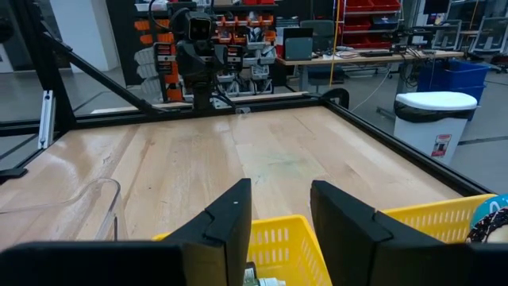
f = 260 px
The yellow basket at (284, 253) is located 19.4 cm from the end effector's fingertips.
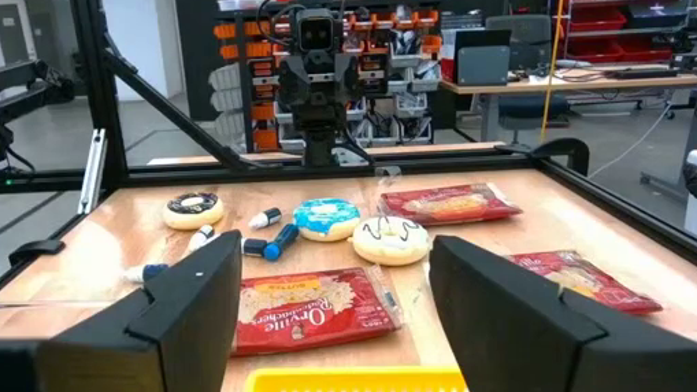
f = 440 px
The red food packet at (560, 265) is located 40.8 cm from the end effector's fingertips.
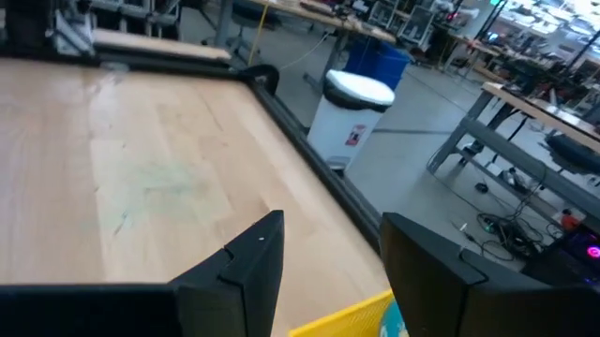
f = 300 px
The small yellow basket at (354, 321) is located 20.3 cm from the end effector's fingertips.
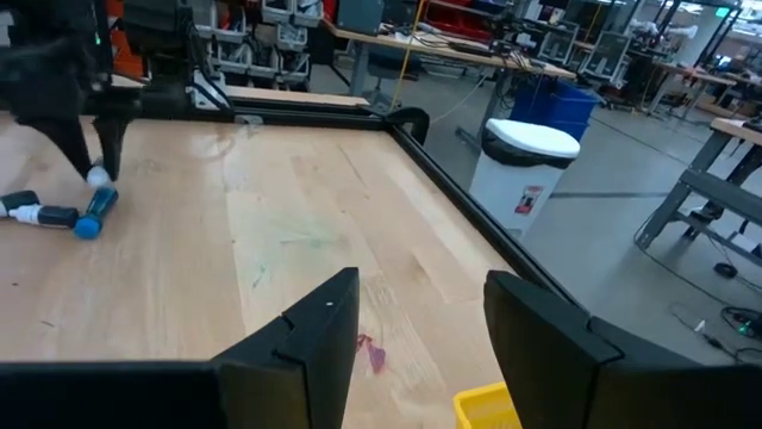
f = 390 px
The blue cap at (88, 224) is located 36.2 cm from the end effector's fingertips.
